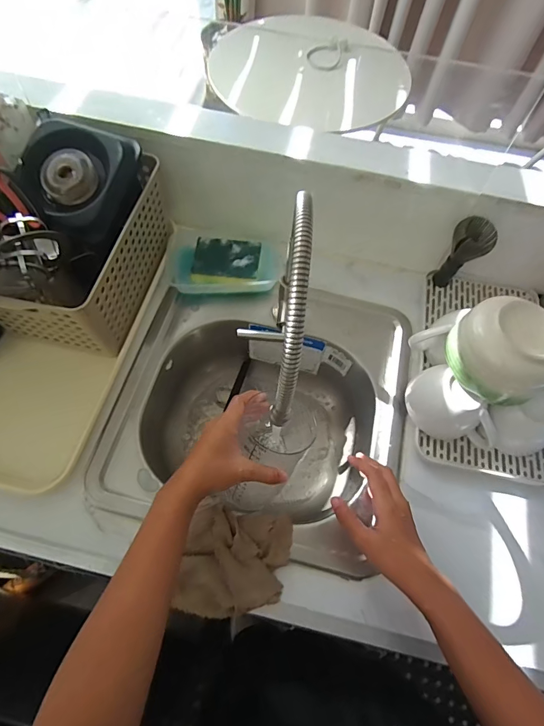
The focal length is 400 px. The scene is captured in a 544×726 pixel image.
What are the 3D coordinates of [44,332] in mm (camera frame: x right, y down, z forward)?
(-294, -40, 516)

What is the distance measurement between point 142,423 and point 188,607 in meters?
0.220

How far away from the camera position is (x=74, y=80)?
1.477 meters

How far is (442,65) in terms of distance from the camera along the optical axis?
5.129ft

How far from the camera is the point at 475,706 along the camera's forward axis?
1.057 feet

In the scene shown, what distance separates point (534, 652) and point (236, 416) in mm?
403

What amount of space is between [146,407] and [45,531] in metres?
0.178

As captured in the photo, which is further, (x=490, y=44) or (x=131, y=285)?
(x=490, y=44)

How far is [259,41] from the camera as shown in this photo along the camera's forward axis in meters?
1.127

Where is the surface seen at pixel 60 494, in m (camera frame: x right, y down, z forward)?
(-0.250, 0.155, 0.472)

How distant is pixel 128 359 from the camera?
55.0 centimetres

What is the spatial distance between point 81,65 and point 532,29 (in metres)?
1.646

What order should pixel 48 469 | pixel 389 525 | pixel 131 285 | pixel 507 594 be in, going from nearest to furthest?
pixel 389 525, pixel 507 594, pixel 131 285, pixel 48 469

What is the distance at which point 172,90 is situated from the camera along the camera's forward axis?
161.1 centimetres

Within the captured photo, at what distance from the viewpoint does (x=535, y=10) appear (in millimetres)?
1387

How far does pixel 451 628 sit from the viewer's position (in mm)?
338

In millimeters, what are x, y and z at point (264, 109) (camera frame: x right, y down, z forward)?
(-19, -647, 1011)

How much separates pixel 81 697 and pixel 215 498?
228mm

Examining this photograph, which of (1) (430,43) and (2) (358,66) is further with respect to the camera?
(1) (430,43)

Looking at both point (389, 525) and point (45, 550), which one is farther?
point (45, 550)

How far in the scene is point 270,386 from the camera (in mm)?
682

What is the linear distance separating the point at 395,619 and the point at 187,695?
770mm

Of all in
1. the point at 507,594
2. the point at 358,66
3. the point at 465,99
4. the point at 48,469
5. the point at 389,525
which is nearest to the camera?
the point at 389,525
